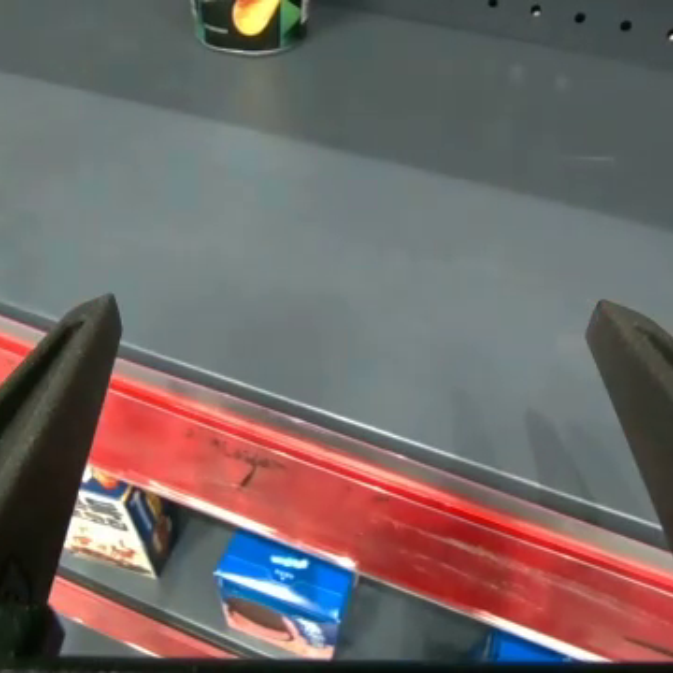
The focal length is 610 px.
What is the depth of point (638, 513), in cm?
18.7
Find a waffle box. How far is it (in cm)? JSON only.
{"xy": [124, 522], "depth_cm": 47.9}
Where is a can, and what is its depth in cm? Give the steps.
Location: (245, 27)
Opposite edges: (195, 28), (305, 28)
Size in the image = 305 − 195 = 110 px
Actual size ≈ 6.7 cm
Distance = focal length × actual size / size in the image = 610 × 6.7 / 110 = 37.2 cm
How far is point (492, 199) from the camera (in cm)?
27.6
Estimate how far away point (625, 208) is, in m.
0.277
